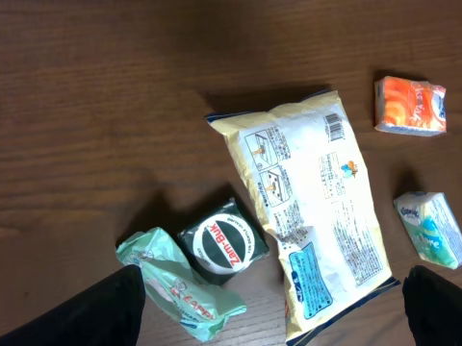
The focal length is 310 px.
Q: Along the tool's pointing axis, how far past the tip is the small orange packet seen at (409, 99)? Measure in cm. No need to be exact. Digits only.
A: 24
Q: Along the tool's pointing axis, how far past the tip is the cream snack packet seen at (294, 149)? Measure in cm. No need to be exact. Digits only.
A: 18
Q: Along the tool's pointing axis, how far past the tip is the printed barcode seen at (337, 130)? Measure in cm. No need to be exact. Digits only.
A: 20
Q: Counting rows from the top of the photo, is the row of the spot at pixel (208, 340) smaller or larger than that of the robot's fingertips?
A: larger
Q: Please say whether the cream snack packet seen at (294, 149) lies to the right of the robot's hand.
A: yes
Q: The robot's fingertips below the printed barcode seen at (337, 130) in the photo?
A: yes
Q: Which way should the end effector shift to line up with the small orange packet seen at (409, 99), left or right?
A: right
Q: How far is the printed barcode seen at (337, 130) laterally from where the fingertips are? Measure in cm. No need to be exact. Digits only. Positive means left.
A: -6
